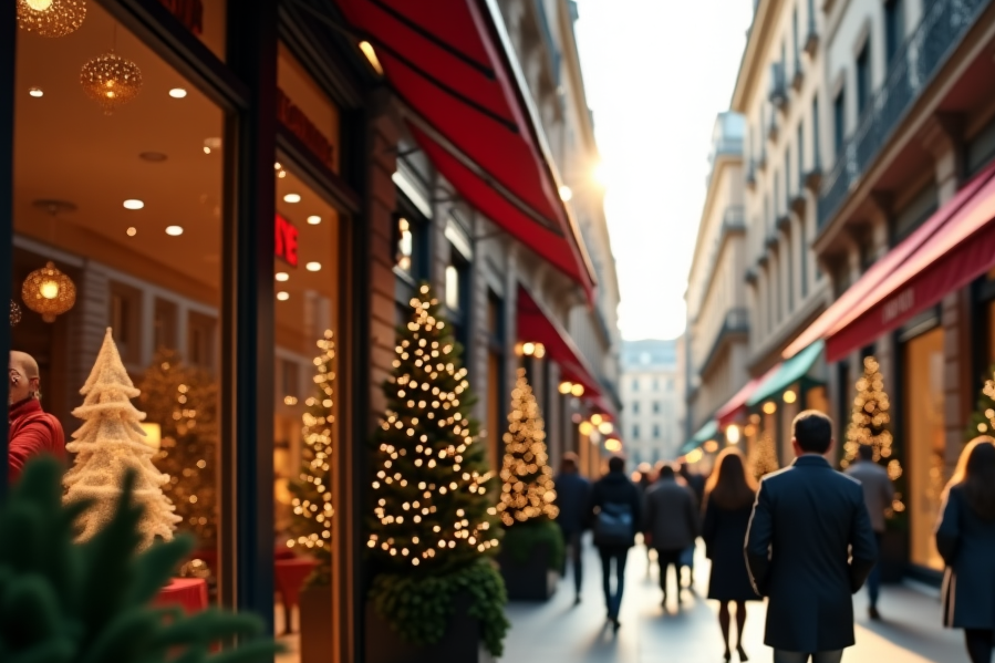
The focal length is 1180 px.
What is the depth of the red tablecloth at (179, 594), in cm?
569.5
